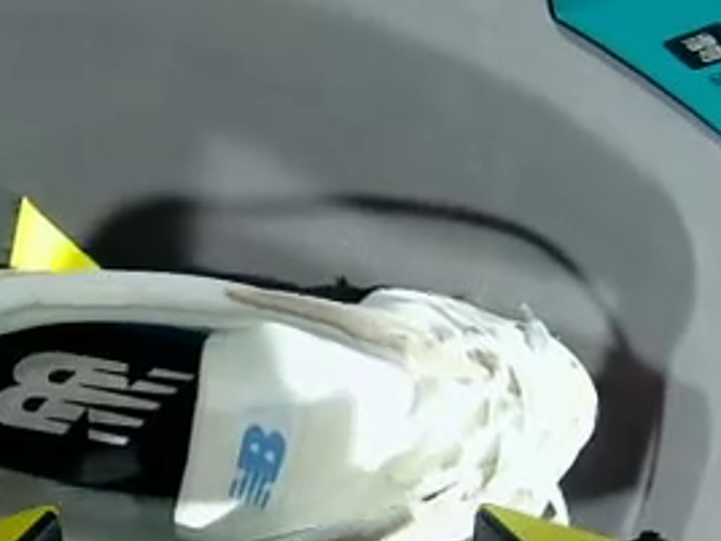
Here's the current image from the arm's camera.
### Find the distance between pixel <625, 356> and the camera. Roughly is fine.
Pixel <625, 356> sits about 36 cm away.

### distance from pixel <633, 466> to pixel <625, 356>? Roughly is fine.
Straight line: 8 cm.

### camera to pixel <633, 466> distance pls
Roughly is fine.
Somewhere near 36 cm.

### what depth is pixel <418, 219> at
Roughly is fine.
Approximately 27 cm.

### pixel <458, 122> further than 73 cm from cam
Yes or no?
no

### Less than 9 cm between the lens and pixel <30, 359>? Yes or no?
no

